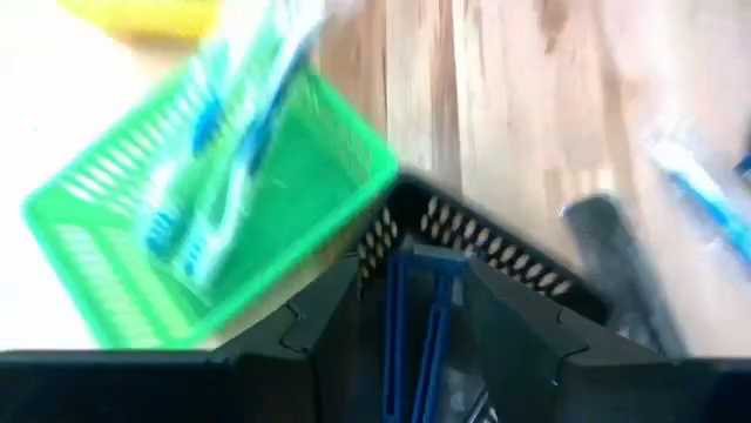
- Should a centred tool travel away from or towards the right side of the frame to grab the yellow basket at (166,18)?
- Away from
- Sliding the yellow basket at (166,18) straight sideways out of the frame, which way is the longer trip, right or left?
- Right
